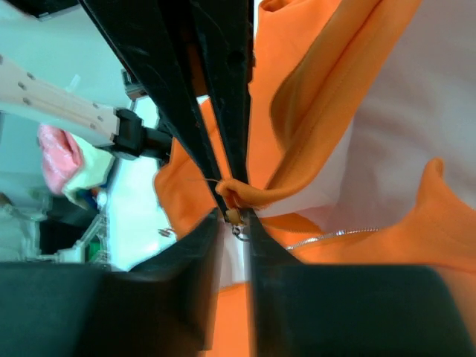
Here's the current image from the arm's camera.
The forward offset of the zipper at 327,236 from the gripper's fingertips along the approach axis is 6.5 cm.
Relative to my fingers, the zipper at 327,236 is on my right.
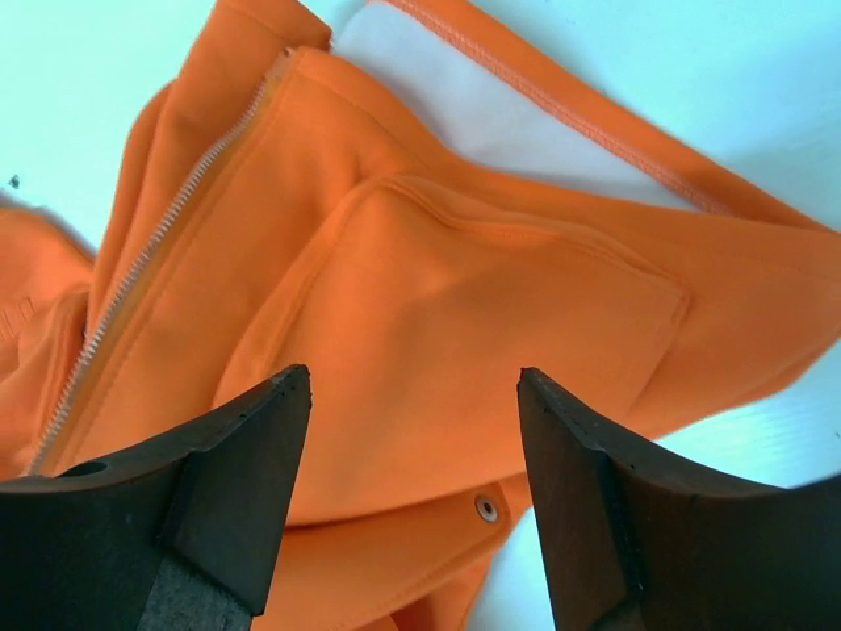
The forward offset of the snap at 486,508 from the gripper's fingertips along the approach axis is 1.1 cm.
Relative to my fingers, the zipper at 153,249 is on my left.
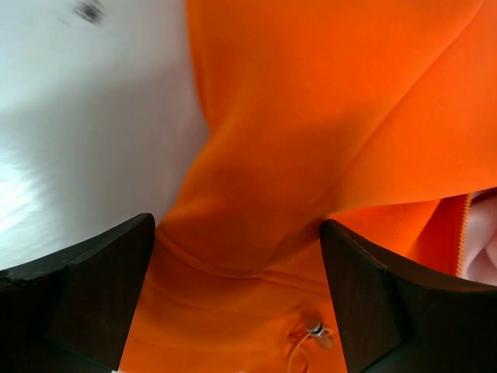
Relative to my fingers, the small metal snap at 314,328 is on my right.
